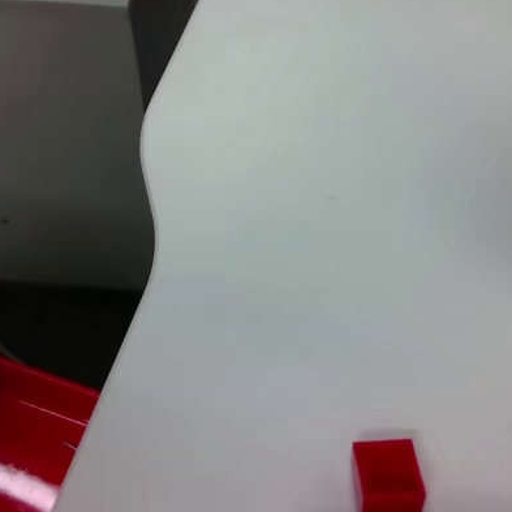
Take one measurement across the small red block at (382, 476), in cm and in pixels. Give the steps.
Physical size ≈ 1.5 cm
Opposite edges: (359, 478), (420, 474)
Apparent size = √((420 - 359)² + (478 - 474)²) = 61 px
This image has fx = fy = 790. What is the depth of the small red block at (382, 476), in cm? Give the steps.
Depth = focal length · physical size / apparent size = 790 · 1.5 / 61 = 19.4 cm
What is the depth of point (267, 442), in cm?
21.3
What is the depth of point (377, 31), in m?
0.28
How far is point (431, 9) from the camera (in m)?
0.29
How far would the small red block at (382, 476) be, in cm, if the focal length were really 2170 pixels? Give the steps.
Depth = focal length · physical size / apparent size = 2170 · 1.5 / 61 = 53.4 cm
